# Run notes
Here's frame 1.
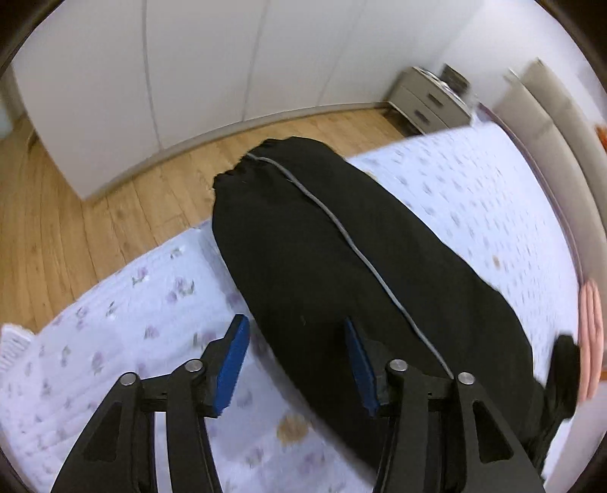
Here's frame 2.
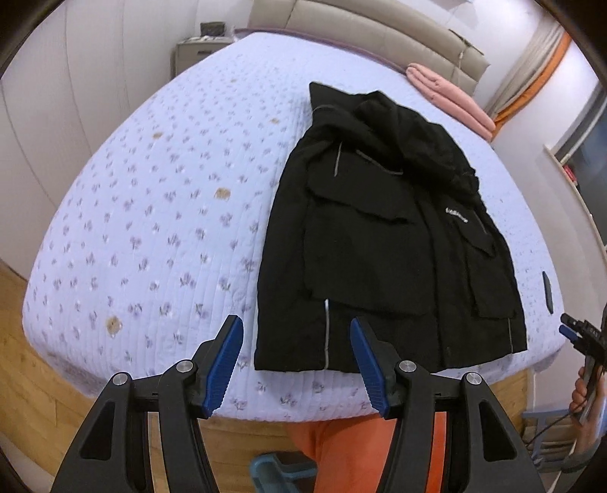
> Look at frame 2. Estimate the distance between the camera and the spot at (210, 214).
Approximately 275 mm.
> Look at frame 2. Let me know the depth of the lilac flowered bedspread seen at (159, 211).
257 mm.
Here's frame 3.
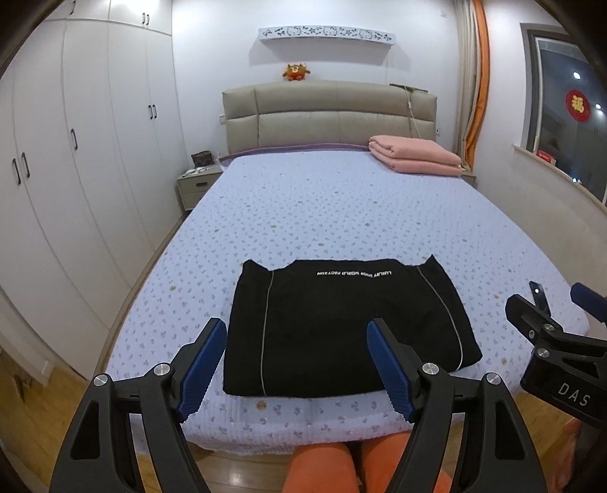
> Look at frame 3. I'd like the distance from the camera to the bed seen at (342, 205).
I'd estimate 994 mm.
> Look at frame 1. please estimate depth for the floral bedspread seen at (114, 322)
Maybe 101 mm.
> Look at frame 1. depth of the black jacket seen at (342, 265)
The black jacket seen at (342, 265) sits about 142 mm away.
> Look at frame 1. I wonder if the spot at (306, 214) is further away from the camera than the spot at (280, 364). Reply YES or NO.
YES
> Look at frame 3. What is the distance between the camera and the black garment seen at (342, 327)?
The camera is 458 mm from the black garment seen at (342, 327).
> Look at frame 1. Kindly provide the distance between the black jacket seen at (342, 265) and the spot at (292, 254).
I'd say 31 mm.
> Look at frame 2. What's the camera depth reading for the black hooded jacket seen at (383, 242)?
Close to 289 mm.
